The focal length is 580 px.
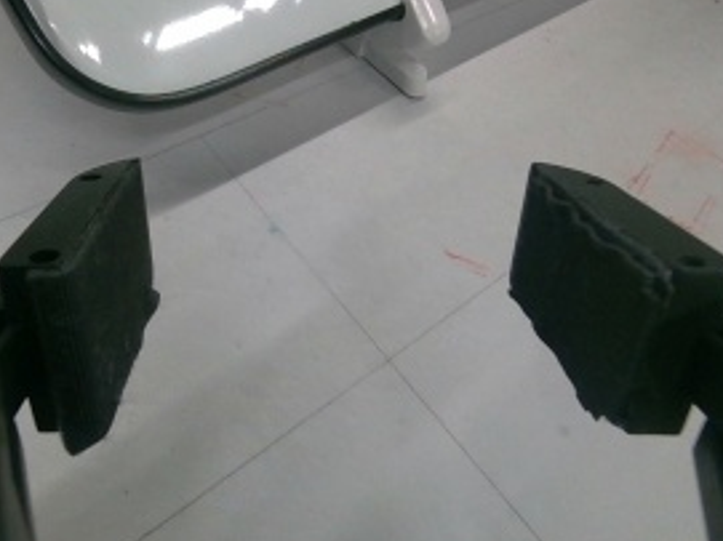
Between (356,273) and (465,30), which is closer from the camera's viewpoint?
(356,273)

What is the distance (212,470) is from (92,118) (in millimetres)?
118

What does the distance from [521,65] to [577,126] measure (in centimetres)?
3.5

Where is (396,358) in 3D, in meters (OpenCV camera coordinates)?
(0.009, 0.023, 0.154)

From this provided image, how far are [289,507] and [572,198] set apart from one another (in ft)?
0.285

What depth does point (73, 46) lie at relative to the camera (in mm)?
129

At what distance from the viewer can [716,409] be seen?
7.9cm

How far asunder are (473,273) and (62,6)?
0.423 feet

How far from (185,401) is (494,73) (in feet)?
0.558

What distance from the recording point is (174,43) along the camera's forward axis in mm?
143

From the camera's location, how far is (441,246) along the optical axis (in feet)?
0.582

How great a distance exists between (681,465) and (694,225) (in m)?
0.087

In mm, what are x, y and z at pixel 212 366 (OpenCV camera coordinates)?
(-37, 24, 141)

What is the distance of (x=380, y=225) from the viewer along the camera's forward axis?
0.177 meters

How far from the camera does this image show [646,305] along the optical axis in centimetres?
8.1

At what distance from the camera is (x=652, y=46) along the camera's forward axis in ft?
0.853

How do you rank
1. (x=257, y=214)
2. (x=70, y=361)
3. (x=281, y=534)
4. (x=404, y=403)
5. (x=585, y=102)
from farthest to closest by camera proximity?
1. (x=585, y=102)
2. (x=257, y=214)
3. (x=404, y=403)
4. (x=281, y=534)
5. (x=70, y=361)

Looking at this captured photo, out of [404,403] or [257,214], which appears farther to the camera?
[257,214]

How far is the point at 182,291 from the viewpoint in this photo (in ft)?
0.494

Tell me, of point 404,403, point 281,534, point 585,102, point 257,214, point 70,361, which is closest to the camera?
point 70,361

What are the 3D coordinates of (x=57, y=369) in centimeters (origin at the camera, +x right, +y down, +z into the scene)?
(-4.1, 1.3, 7.5)

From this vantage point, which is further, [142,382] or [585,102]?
[585,102]

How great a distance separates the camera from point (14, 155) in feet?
0.534
